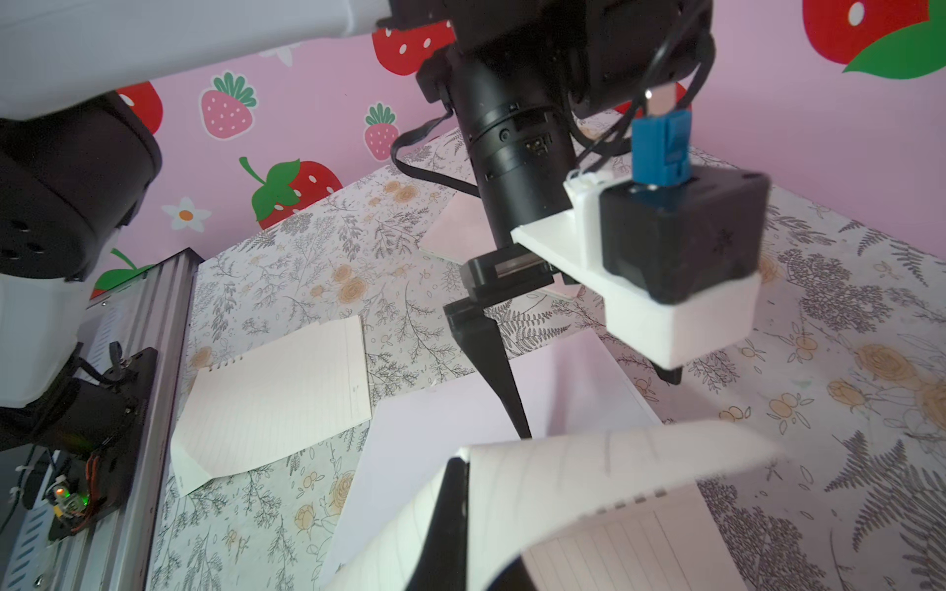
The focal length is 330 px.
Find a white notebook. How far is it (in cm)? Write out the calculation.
Pixel: (281, 397)
Endpoints: (171, 442), (365, 362)
Apparent span = √((365 - 171)² + (442 - 362)²) = 210 px
True span ≈ 23.0 cm
Distance = focal length · true span / apparent span = 330 · 23.0 / 210 = 36.1 cm
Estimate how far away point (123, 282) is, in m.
0.59
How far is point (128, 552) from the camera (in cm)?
30.3
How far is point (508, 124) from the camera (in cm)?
16.8
